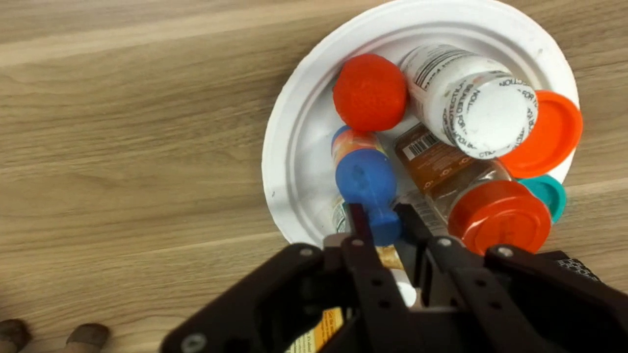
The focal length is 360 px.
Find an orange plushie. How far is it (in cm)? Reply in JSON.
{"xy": [370, 92], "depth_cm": 19.7}
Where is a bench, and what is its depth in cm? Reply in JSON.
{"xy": [147, 162], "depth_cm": 25.5}
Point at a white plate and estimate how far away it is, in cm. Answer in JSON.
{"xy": [278, 162], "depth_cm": 23.9}
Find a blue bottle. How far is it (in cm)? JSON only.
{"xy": [366, 176], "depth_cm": 18.1}
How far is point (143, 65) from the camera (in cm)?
22.4
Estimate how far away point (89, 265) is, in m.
0.295
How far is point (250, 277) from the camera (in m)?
0.107
